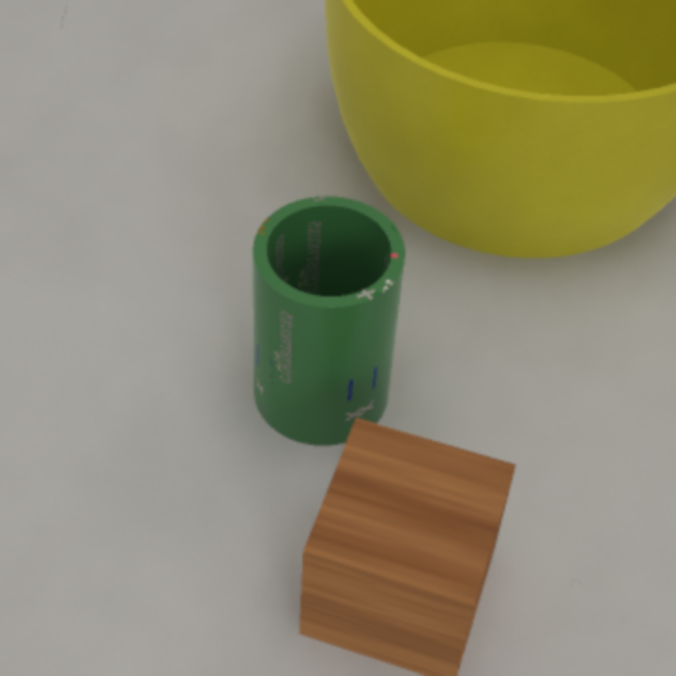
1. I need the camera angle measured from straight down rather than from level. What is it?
Approx. 40 degrees
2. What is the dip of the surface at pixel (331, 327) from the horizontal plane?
Approx. 90 degrees
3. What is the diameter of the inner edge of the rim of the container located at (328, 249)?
Approx. 1.0 inches
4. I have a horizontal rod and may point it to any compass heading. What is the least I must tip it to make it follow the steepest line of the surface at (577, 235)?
Approx. 70 degrees
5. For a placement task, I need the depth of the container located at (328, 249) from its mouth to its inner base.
Approx. 1.6 inches
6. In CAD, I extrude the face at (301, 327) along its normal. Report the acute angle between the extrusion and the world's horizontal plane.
Approx. 0 degrees
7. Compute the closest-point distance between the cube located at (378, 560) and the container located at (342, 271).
Approx. 0.7 inches
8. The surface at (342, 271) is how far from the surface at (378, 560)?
Approx. 3.1 inches
